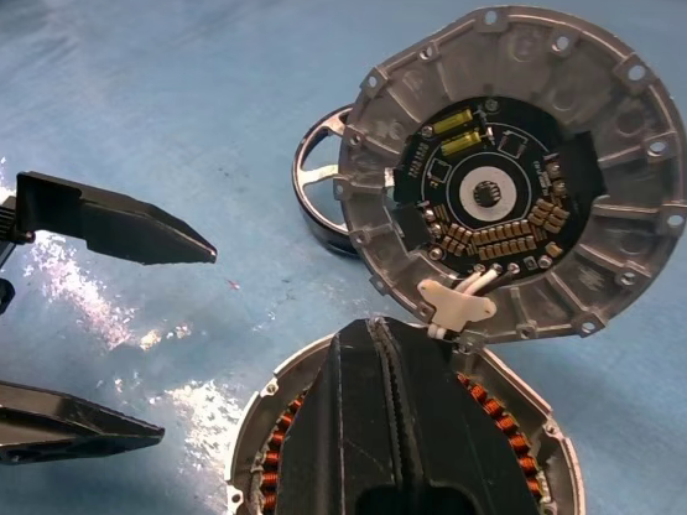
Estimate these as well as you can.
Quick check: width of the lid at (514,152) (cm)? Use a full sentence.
Side to side, the width of the lid at (514,152) is about 9.5 centimetres.
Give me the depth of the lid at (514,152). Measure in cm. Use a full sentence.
In camera coordinates, the lid at (514,152) has a depth of 13.3 centimetres.
